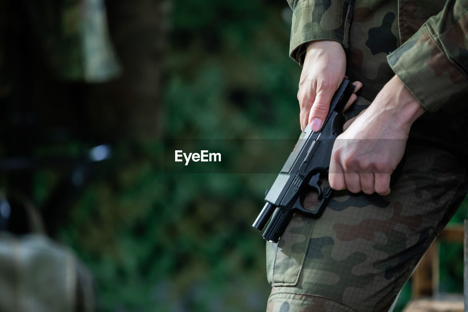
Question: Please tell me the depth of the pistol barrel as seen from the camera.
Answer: 31.6 in.

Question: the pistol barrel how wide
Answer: 0.5 in.

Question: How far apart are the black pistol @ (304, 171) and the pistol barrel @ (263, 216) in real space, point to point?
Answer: 2.7 in.

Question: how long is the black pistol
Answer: 7.6 in.

